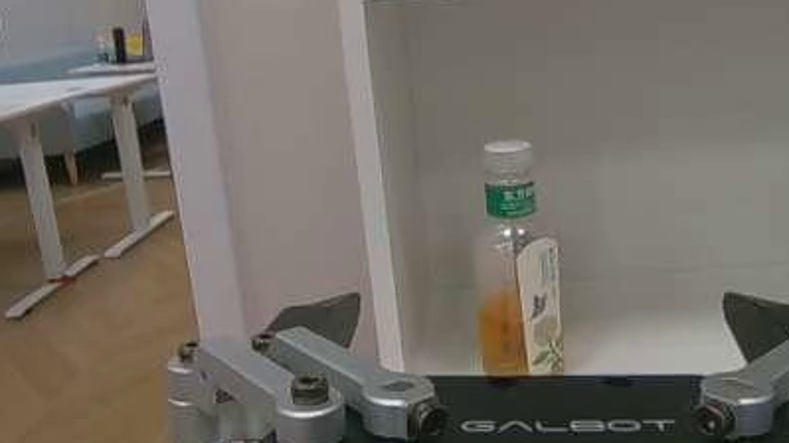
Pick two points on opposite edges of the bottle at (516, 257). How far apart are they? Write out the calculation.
Actual size ≈ 6.7 cm
Opposite edges: (474, 259), (557, 256)
Apparent size = √((557 − 474)² + (259 − 256)²) = 83 px
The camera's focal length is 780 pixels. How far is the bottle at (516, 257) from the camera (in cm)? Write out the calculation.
Distance from the camera = focal length × actual size / apparent size = 780 × 6.7 / 83 = 63.0 cm
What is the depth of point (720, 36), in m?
0.806
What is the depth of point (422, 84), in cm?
81.2
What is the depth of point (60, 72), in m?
4.790
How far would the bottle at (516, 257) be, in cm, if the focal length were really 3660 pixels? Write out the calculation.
Distance from the camera = focal length × actual size / apparent size = 3660 × 6.7 / 83 = 295.4 cm
